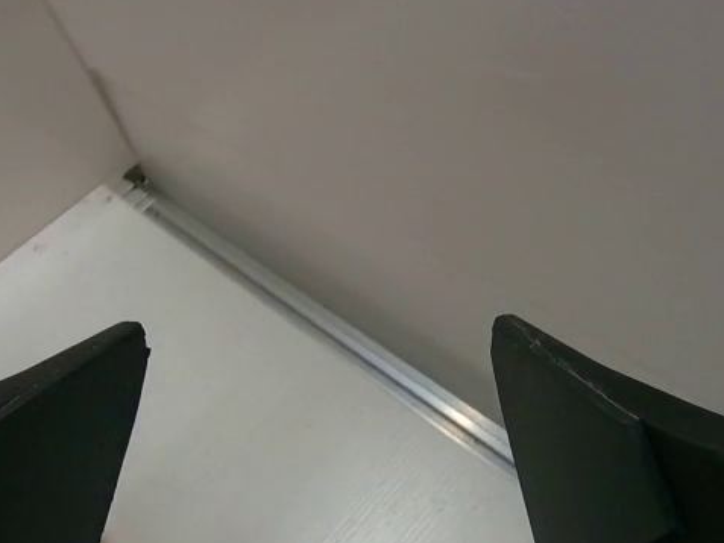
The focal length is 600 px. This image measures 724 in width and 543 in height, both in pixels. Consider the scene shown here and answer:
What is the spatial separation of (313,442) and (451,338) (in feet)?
0.476

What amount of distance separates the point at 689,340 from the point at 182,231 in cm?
53.2

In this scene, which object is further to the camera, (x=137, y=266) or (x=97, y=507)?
(x=137, y=266)

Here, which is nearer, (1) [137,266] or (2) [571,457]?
(2) [571,457]

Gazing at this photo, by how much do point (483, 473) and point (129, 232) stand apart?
46.6 cm

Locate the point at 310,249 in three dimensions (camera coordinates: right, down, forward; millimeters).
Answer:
(-50, -21, 573)

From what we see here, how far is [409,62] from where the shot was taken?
0.313 meters

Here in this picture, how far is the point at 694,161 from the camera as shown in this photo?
246 millimetres

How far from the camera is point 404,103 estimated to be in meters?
0.339

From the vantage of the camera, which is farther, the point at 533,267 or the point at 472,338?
the point at 472,338

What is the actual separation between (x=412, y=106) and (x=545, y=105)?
0.280ft

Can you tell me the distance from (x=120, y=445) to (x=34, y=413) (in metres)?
0.040

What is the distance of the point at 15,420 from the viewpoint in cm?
8.9

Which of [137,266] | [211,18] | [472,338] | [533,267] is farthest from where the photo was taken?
[137,266]

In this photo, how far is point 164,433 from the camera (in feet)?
1.739

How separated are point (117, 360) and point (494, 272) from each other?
0.983 ft

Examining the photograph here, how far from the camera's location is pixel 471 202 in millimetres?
361

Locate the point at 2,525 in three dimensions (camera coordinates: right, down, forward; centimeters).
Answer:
(-5.3, 3.7, 8.6)

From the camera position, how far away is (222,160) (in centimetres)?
57.4

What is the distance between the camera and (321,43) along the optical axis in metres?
0.350

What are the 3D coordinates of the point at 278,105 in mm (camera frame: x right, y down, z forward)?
(-61, -121, 432)

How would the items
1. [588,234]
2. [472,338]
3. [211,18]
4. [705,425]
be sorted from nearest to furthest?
[705,425], [588,234], [211,18], [472,338]

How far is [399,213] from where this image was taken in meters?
0.423
